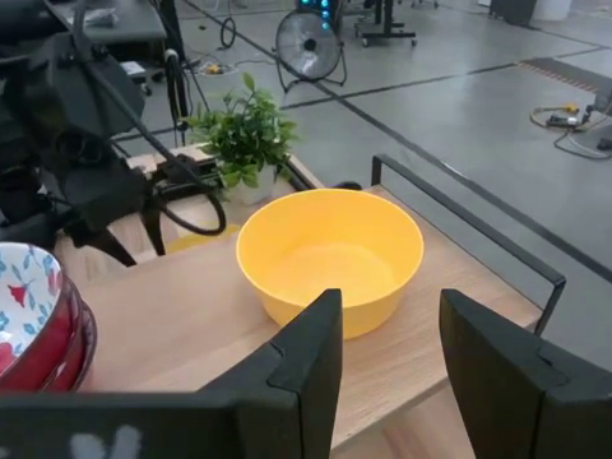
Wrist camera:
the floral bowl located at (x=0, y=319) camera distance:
210 mm
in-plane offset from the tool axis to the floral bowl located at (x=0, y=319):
191 mm left / 61 mm down
